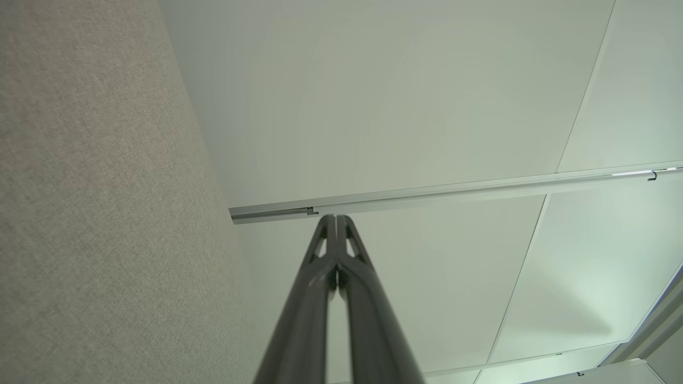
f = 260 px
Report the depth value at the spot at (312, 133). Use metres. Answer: 0.450 metres
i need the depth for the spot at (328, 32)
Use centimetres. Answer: 38.3 centimetres
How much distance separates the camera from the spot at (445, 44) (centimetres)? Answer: 40.5 centimetres
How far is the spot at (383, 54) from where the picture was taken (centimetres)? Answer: 39.8 centimetres
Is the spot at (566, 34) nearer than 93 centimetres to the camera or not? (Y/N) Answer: Y
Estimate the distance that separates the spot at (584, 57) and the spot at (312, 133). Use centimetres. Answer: 52.6 centimetres
